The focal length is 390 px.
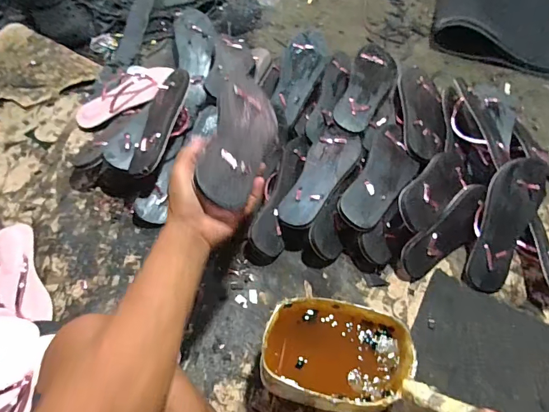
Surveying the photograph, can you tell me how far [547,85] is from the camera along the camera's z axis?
100.5cm

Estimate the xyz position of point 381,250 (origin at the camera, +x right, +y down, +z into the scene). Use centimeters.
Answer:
(18.4, 7.6, 66.1)

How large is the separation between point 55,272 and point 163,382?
409 millimetres

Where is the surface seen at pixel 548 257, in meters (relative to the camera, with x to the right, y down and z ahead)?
(0.455, 0.085, 0.641)

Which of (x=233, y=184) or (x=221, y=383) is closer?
(x=233, y=184)

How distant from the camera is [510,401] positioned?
56.9 centimetres

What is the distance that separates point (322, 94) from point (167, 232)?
519 mm

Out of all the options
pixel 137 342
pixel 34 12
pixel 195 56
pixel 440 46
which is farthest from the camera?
pixel 440 46

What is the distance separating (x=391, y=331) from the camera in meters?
0.55

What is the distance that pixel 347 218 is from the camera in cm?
63.8

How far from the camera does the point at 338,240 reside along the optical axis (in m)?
0.67

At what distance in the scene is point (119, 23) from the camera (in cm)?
101.8

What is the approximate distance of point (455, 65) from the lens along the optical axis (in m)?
1.02

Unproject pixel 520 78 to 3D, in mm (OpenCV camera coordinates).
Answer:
(648, -335, 1018)

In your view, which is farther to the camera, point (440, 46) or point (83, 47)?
point (440, 46)

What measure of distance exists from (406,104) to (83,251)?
0.66m

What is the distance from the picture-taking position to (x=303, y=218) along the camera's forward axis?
25.60 inches

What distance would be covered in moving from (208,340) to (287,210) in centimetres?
24.6

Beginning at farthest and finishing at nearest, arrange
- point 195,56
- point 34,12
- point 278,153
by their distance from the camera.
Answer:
1. point 34,12
2. point 195,56
3. point 278,153

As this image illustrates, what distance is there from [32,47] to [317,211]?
78.5 cm

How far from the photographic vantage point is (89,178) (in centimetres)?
75.4

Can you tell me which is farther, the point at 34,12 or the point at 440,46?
the point at 440,46

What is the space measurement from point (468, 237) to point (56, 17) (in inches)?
41.79
